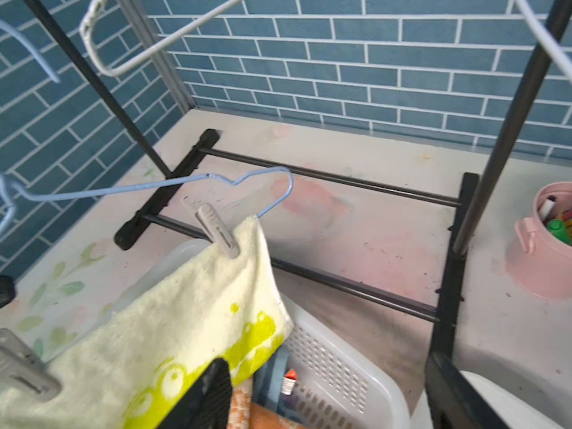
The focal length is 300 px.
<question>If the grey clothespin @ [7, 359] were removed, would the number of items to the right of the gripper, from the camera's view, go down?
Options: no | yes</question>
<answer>no</answer>
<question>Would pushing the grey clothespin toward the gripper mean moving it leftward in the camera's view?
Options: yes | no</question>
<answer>no</answer>
